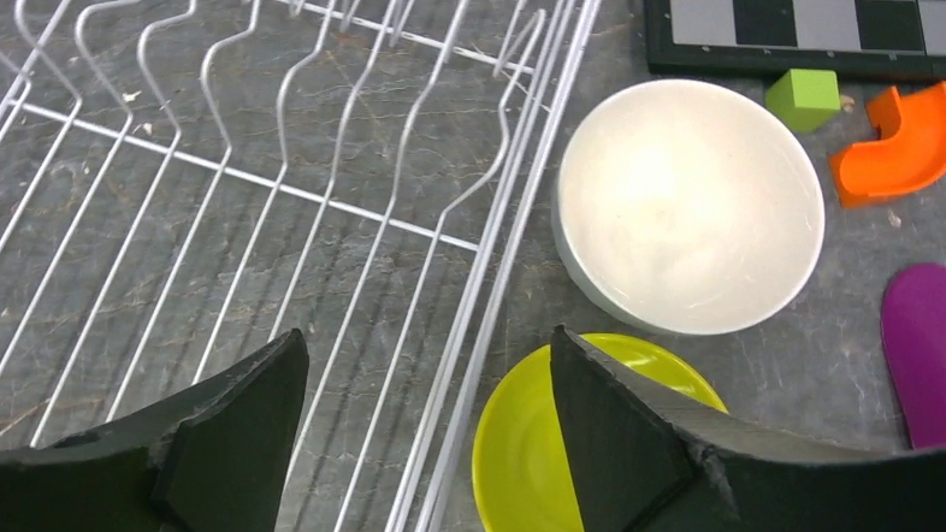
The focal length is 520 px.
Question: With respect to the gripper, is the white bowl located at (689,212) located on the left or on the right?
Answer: right

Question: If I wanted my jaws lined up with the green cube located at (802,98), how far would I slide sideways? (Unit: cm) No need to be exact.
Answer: right by 20 cm

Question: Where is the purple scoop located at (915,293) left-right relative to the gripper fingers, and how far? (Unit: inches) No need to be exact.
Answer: right by 10 in

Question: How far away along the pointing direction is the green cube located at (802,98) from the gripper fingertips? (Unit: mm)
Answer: 176 mm

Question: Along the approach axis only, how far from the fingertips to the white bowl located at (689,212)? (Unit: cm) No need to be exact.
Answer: 12 cm

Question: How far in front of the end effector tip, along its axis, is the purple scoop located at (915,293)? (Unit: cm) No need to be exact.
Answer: 9 cm

